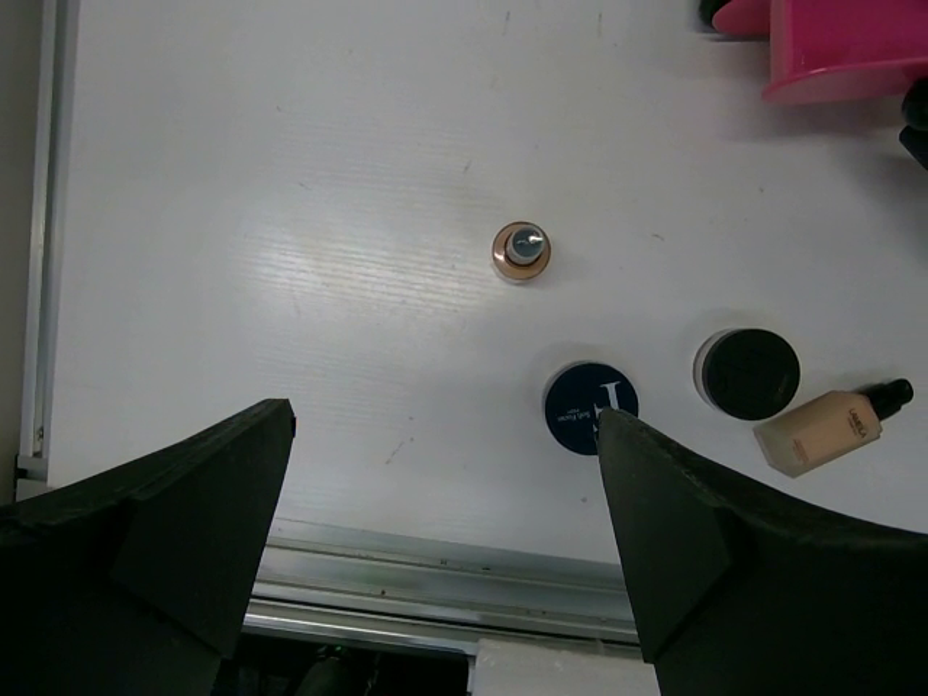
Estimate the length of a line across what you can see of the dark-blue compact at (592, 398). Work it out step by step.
Physical size ~ 6.1 cm
Endpoints: (554, 436), (619, 372)
Size in pixels = sqrt((619 - 554)**2 + (436 - 372)**2) = 91 px
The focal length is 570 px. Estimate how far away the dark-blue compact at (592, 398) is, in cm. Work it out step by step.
Distance from the camera = focal length * physical size / size in pixels = 570 * 6.1 / 91 = 38.2 cm
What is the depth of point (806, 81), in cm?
30.0
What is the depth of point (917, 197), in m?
0.39
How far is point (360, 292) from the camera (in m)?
0.41
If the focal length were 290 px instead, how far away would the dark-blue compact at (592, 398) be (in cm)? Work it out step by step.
Distance from the camera = focal length * physical size / size in pixels = 290 * 6.1 / 91 = 19.4 cm
